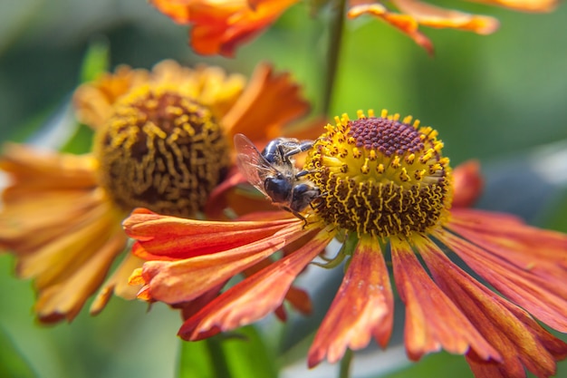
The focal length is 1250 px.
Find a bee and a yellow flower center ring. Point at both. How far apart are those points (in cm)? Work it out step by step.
Bee: pixel (277, 171), depth ≈ 14.6 cm
Yellow flower center ring: pixel (381, 176), depth ≈ 15.0 cm
Difference in the image plane ≈ 1.2 cm
Depth difference = 15.0 − 14.6 = 0.4 cm
Distance = √(difference in the image plane² + depth difference²) = √(1.2² + 0.4²) = 1.3 cm
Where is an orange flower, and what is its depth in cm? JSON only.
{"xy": [374, 230], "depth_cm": 14.7}
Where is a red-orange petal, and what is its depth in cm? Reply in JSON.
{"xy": [194, 235], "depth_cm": 14.1}
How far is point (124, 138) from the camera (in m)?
0.169
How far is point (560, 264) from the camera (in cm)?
16.0
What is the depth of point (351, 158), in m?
0.151
